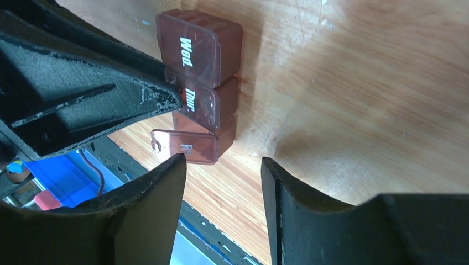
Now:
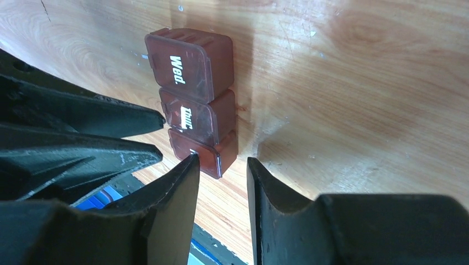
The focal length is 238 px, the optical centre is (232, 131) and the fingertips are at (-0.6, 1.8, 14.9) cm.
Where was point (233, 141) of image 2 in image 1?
[233, 123]
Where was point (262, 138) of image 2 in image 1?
[261, 113]
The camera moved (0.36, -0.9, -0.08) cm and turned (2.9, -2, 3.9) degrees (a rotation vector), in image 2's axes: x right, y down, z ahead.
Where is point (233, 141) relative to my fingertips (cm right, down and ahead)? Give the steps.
Same point in image 1: (233, 123)
Lens distortion: small
Without the rotation = (233, 123) rotated by (-2.9, 2, -3.9) degrees = (241, 135)
Shift in x = 241 − 233 = 8 px, too small to triangulate
Depth ≈ 14.2 cm
Right of the camera = (x − centre x) × depth / focal length = (233 − 232) × 14.2 / 238 = 0.1 cm
Down from the camera = (y − centre y) × depth / focal length = (141 − 131) × 14.2 / 238 = 0.6 cm
From the fingertips = (right, down, depth) − fingertips = (0.1, 0.6, 14.2) − (-0.6, 1.8, 14.9) = (0.7, -1.2, -0.7) cm
Between the fingers? maybe
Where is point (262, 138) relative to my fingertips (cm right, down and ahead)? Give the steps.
Same point in image 1: (261, 113)
Lens distortion: small
Without the rotation = (261, 113) rotated by (-2.9, 2, -3.9) degrees = (268, 123)
Shift in y = 123 − 138 = -15 px
Pixels from centre = 123 − 131 = -8 px
Depth = (focal length × move down − pixels from centre × move ahead) / shift = (238 × (-0.9) − (-8) × (-0.08)) / (-15) = (-214.2 − 0.64) / (-15) = -214.84 / (-15) = 14.3 cm
Right of the camera = (x − centre x) × depth / focal length = (262 − 232) × 14.3 / 238 = 1.8 cm
Down from the camera = (y − centre y) × depth / focal length = (138 − 131) × 14.3 / 238 = 0.4 cm
From the fingertips = (right, down, depth) − fingertips = (1.8, 0.4, 14.3) − (-0.6, 1.8, 14.9) = (2.4, -1.4, -0.6) cm
Between the fingers? maybe
